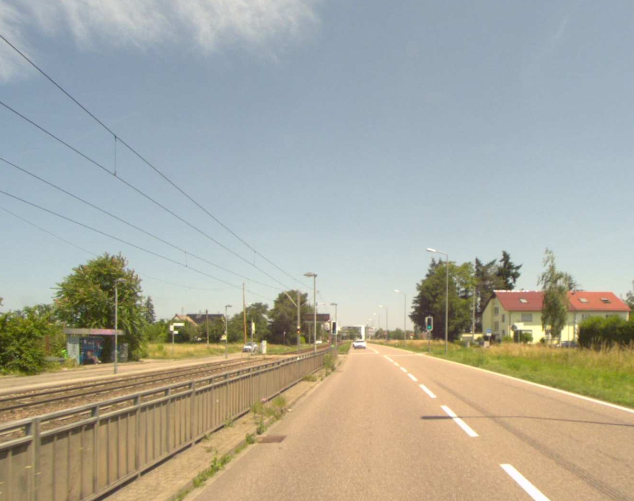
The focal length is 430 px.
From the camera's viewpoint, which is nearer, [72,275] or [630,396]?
[630,396]

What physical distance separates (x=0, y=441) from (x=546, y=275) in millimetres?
49433

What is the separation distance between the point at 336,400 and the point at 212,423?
534 cm

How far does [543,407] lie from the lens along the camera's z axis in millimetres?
8859

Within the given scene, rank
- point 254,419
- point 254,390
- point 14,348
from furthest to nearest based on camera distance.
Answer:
1. point 14,348
2. point 254,390
3. point 254,419

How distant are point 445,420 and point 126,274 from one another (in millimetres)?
31837

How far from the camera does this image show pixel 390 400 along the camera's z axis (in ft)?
36.0

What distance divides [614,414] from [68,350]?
31.3 metres

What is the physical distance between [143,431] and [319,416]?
16.5 ft

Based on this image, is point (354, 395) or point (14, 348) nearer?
point (354, 395)

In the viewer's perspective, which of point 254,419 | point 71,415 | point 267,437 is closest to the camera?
point 267,437

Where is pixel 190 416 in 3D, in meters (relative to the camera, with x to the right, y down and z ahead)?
(-1.72, 2.32, 6.00)

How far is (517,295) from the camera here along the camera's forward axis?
238 feet

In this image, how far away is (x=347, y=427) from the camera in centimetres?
788

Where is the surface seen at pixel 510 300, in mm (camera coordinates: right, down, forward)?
(33654, 8356, 71044)

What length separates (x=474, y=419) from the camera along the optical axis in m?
7.94

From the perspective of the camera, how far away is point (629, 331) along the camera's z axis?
27.4 meters

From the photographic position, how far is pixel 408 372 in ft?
64.3

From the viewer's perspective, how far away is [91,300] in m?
31.8

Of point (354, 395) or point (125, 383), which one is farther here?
point (125, 383)

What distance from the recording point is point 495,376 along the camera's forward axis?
640 inches

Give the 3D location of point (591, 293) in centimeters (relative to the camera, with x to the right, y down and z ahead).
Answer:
(4995, 721, 7295)

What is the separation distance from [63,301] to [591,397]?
31788 millimetres
